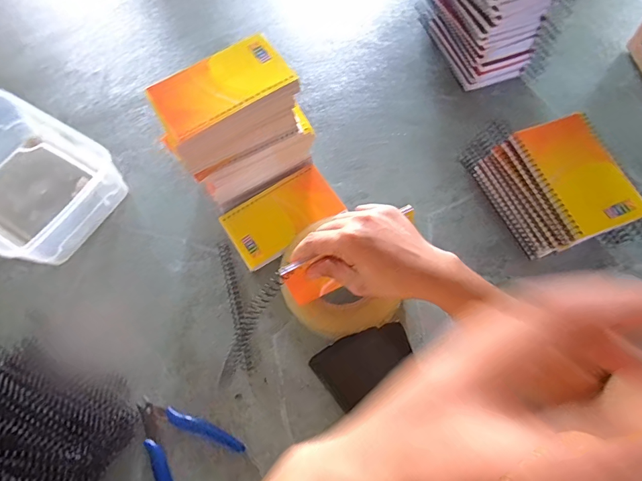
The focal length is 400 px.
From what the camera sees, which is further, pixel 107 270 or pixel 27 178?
pixel 27 178

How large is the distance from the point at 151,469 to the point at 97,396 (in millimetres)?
95

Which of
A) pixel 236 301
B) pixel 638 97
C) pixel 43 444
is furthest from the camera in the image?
pixel 638 97

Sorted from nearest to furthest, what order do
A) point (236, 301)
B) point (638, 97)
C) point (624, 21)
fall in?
point (236, 301), point (638, 97), point (624, 21)

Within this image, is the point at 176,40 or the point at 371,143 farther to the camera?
the point at 176,40

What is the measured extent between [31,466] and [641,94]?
2.705 feet

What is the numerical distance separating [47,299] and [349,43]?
54.3 centimetres

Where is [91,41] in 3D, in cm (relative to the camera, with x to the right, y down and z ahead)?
(-38.0, -33.4, 69.6)

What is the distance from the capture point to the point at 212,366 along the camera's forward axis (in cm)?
44.5

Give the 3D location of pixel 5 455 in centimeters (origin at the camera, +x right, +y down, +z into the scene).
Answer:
(-27.1, 18.6, 36.6)

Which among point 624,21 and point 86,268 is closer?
point 86,268

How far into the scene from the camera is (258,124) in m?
0.42

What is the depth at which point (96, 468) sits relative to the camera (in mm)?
390

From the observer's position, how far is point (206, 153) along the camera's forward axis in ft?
1.35

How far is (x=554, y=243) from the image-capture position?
0.39m

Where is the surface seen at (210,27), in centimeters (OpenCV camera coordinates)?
(-18.0, -35.2, 67.3)

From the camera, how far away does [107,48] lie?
26.78 inches

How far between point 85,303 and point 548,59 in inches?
26.29

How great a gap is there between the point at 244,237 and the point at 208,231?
0.07 m

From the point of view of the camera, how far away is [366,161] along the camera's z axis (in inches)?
20.93

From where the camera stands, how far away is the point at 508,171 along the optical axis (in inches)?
16.59

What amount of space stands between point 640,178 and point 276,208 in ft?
1.51

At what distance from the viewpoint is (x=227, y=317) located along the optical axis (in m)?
0.46
